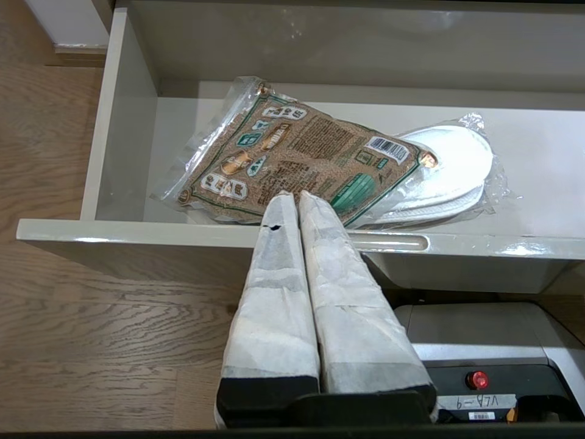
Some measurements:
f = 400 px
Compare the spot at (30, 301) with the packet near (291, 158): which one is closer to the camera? The packet near (291, 158).
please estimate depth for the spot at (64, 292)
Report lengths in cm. 90.7 cm.
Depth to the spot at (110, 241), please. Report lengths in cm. 31.6 cm.
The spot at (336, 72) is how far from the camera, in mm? 596 mm.
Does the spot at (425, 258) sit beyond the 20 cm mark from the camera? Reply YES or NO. YES.
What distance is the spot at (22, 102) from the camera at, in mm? 1054 mm.
